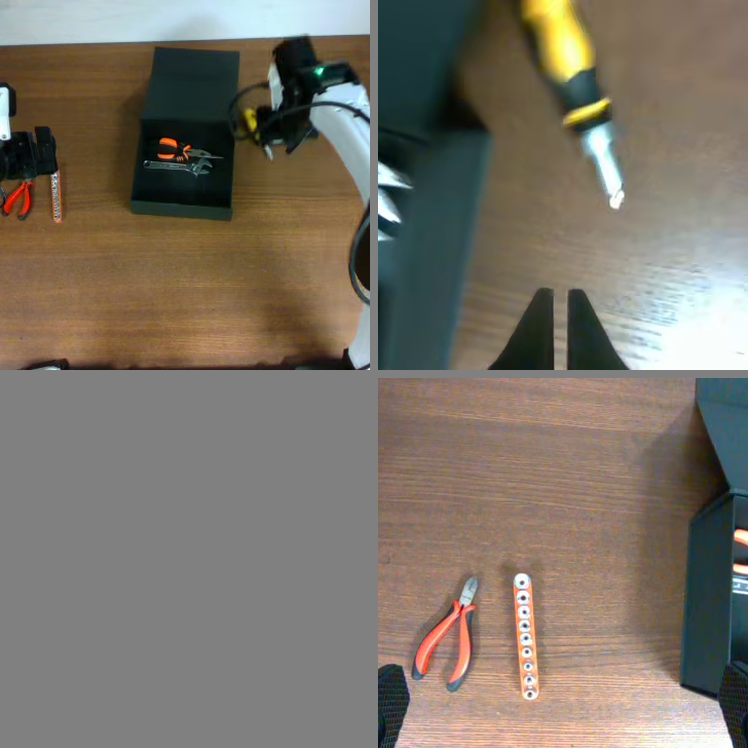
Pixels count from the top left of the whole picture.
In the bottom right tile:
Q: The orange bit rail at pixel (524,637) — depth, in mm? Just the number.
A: 323
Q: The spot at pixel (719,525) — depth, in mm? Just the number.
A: 321
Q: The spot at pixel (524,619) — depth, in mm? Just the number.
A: 324
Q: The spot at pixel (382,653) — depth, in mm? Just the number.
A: 325
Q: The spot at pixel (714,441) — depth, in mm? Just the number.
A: 353
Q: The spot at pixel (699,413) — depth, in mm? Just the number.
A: 413
